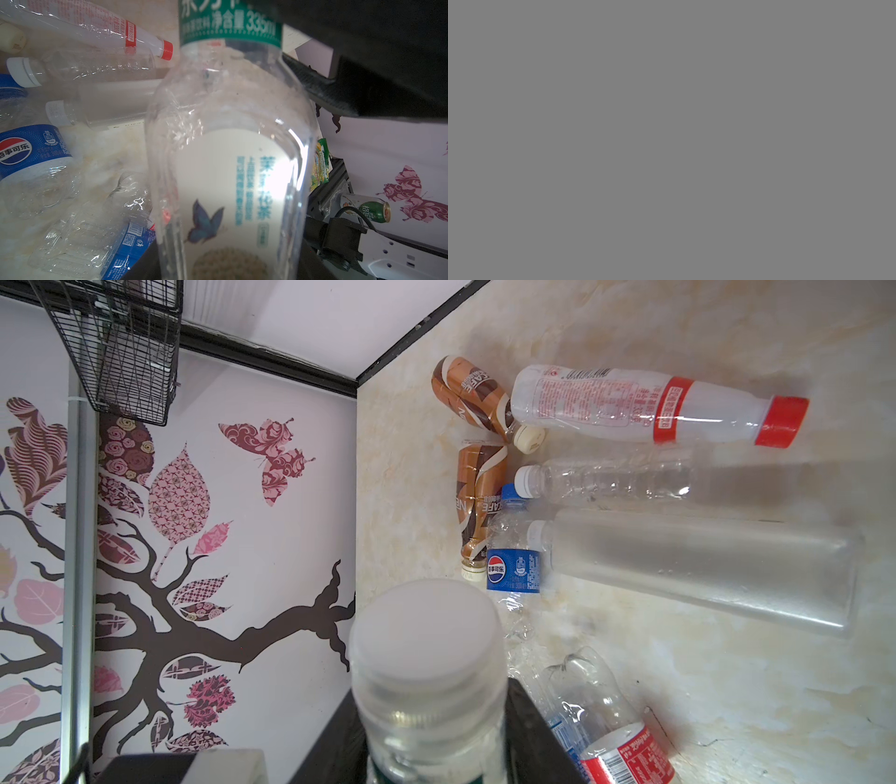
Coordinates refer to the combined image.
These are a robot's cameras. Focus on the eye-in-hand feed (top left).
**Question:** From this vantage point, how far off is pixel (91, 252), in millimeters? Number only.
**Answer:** 223

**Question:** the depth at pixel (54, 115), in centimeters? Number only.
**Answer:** 19.1

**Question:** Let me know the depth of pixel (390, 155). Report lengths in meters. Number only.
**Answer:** 0.484

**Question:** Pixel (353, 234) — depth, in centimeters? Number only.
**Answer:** 31.8

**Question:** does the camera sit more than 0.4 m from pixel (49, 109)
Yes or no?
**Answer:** no

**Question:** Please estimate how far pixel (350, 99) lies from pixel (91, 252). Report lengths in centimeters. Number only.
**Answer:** 34.3

